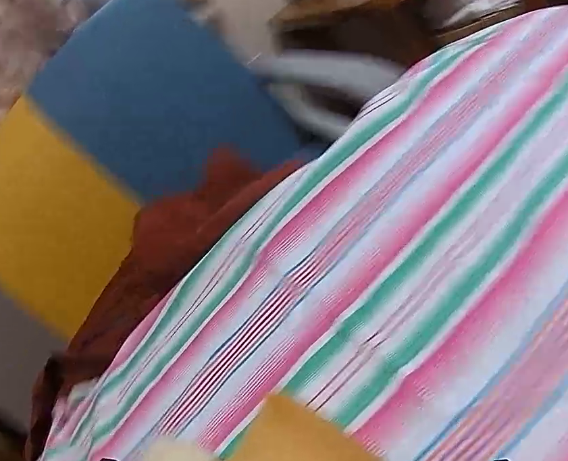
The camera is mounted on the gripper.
The camera is separated from the spot at (401,276) by 25.7 cm.
From the camera's viewpoint, the closer of the spot at (183,452) and the spot at (480,42) is the spot at (183,452).
The camera sees the spot at (446,363) at a depth of 19.9 cm.
The spot at (147,135) appears at a camera distance of 82.8 cm.
The camera is separated from the spot at (73,136) by 79.6 cm.
Straight-line distance, the spot at (147,135) to the spot at (551,274): 79.7 cm.
The camera depth at the spot at (551,274) is 19.2 cm.
From the spot at (480,42) to the spot at (73,136) it is 76.2 cm.
